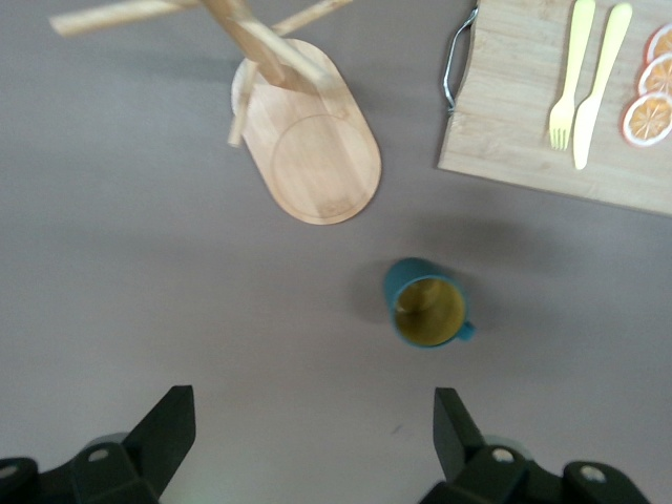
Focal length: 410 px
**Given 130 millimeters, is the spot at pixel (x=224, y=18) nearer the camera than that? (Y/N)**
N

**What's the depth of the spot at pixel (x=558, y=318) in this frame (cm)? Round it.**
53 centimeters

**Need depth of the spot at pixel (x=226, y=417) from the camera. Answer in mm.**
565 millimeters

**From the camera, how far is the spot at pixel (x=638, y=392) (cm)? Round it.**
56 centimeters

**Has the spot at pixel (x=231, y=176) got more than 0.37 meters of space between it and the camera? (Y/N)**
Y

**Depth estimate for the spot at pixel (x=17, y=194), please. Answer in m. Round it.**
0.50 meters

